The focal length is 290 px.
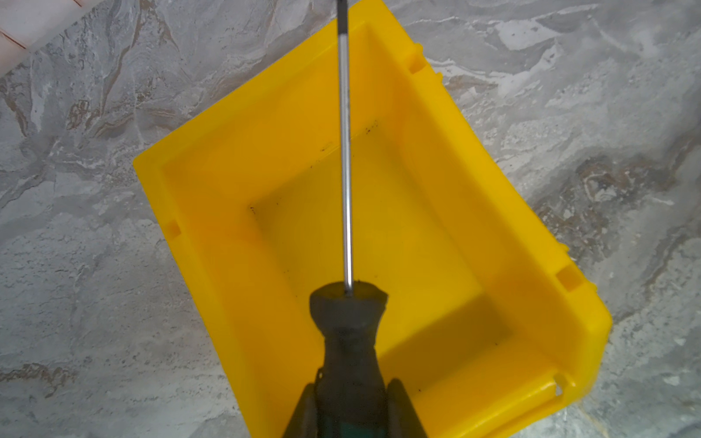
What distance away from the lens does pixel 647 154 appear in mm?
169

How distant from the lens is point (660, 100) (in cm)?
17.2

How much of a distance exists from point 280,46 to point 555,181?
0.653ft

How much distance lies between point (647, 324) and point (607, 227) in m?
0.05

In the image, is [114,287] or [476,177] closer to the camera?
[476,177]

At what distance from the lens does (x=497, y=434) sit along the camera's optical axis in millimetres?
129

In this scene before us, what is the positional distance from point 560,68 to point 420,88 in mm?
133

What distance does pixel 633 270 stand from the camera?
0.16 m

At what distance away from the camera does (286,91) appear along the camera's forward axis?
5.00 inches

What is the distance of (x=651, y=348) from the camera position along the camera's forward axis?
0.15 metres

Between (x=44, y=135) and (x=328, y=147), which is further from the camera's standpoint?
(x=44, y=135)

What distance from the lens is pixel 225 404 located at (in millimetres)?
180

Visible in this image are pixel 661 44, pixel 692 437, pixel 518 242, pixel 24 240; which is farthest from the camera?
pixel 24 240

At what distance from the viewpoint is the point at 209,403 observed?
181 millimetres

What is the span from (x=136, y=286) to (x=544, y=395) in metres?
0.24

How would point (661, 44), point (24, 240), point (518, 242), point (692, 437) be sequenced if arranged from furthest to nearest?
1. point (24, 240)
2. point (661, 44)
3. point (692, 437)
4. point (518, 242)

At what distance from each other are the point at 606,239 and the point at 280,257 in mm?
190

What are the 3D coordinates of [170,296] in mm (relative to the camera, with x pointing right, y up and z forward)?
(-120, -49, 196)

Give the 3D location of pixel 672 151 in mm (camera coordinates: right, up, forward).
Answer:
(183, 36, 167)

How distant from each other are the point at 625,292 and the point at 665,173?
67 millimetres

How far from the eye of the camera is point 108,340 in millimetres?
198

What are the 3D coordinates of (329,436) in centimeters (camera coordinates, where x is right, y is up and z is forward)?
(-0.6, -5.4, 7.6)

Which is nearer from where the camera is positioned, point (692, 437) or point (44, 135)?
point (692, 437)
